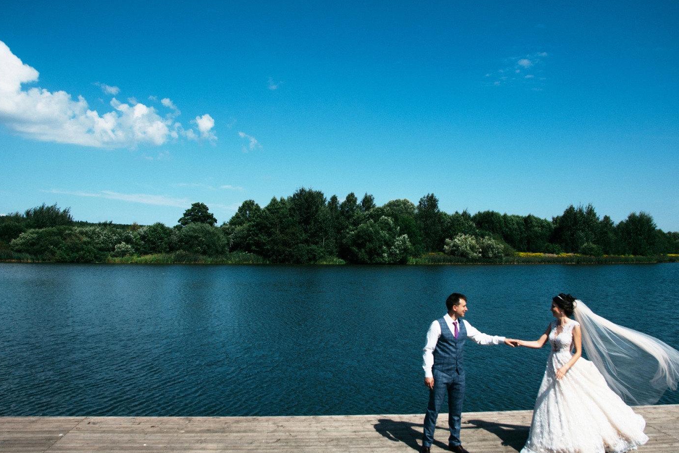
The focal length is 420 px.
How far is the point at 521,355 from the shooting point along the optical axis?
14.5 metres

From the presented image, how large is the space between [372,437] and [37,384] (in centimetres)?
1092

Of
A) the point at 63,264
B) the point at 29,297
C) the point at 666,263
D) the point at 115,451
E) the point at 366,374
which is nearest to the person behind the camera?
the point at 115,451

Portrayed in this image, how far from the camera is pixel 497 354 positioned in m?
14.6

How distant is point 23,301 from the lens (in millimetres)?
24917

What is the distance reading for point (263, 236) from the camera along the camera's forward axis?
64.5 metres

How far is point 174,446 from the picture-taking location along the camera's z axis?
5.34 metres

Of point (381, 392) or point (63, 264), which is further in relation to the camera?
point (63, 264)

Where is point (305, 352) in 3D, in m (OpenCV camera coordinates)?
(-1.21, 4.53, 14.96)

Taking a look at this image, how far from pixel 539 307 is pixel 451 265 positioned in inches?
1443

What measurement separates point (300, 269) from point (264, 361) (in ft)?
122

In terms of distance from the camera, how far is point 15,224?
6425 cm

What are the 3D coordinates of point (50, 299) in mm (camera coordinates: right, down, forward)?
(-17868, 4516, 26045)

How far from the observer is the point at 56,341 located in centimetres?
1627

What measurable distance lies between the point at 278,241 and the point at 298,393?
2026 inches

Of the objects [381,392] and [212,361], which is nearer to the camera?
[381,392]

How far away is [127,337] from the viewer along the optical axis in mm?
16932

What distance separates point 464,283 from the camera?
37372 mm

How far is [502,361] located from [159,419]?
1117cm

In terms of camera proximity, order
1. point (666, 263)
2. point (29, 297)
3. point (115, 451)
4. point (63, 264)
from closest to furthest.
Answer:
point (115, 451) → point (29, 297) → point (63, 264) → point (666, 263)

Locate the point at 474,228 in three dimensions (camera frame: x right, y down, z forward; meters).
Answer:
(23.58, 0.44, 71.87)

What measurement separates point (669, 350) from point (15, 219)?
275 ft

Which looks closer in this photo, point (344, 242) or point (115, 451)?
point (115, 451)
